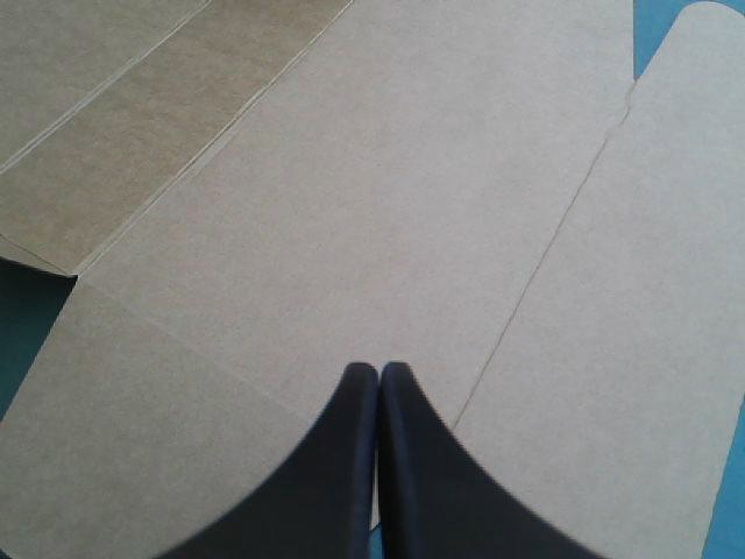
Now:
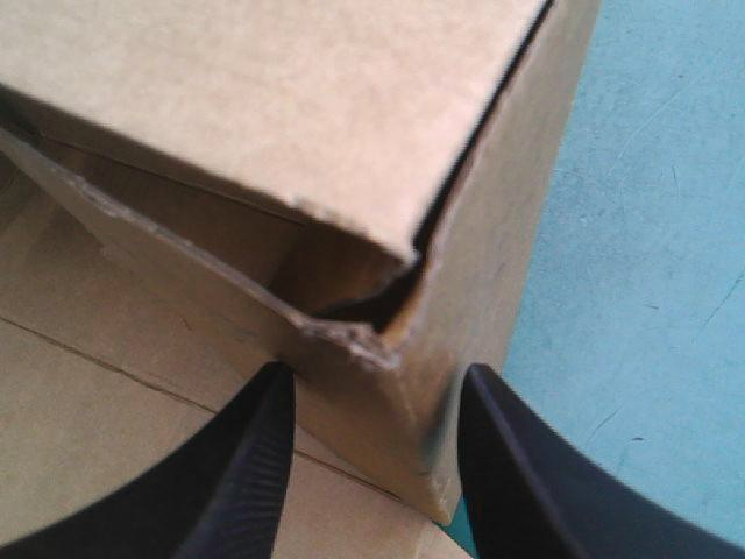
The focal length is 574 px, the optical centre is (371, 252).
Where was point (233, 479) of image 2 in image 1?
on the gripper
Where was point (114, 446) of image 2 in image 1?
[129, 170]
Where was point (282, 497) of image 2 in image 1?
on the gripper
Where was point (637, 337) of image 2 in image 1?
[539, 123]
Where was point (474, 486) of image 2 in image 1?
on the gripper
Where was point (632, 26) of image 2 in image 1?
out of view
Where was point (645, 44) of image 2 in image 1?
out of view
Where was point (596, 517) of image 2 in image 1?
on the gripper
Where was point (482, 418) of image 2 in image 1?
on the gripper
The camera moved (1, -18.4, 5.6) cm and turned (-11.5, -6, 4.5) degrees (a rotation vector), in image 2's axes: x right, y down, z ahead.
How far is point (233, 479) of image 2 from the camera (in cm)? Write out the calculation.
Match in image 1: it moves with the camera, so can't triangulate
Estimated depth ~ 7.6 cm
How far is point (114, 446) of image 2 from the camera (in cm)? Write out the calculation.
Match in image 1: (129, 170)
Lens distortion: small
Corrected for the turn = (129, 170) rotated by (11.5, 6, -4.5) degrees = (178, 71)
Parallax in y = 71 - 446 = -375 px
Pixels from centre = 71 - 252 = -181 px
Depth = (focal length * move down - pixels from centre * move ahead) / parallax = (574 * (-18.4) - (-181) * 5.6) / (-375) = (-10561.6 - (-1013.6)) / (-375) = -9548 / (-375) = 25.5 cm
